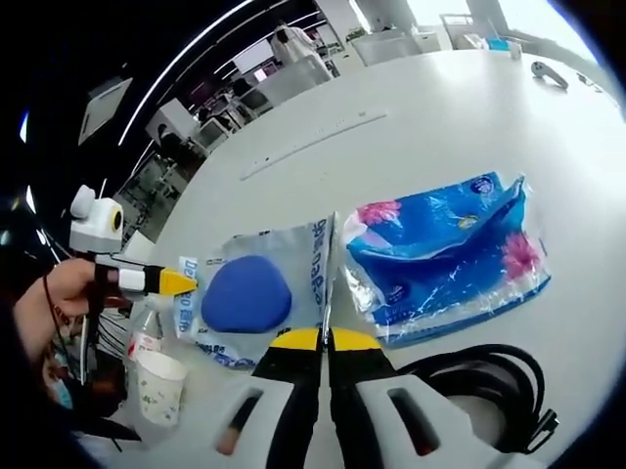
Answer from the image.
Estimate the camera's range to the spot at (194,216). I need it in mm. Tell me briefly.

Depth: 422 millimetres.

In this picture, how far from the camera is the spot at (415,333)? I need it in mm. Answer in a sentence.

I'd estimate 105 millimetres.

Camera distance of the spot at (190,122)? I need it in mm. Tell me briefly.

Looks like 3528 millimetres.

What distance separates the spot at (244,280) from the camera? I need it in mm. Answer in a sentence.

I'd estimate 183 millimetres.

I need the actual distance from the spot at (415,333) to the spot at (484,342), not the on-screen one. I need it in mm. Tell me briefly.

About 47 millimetres, straight-line.

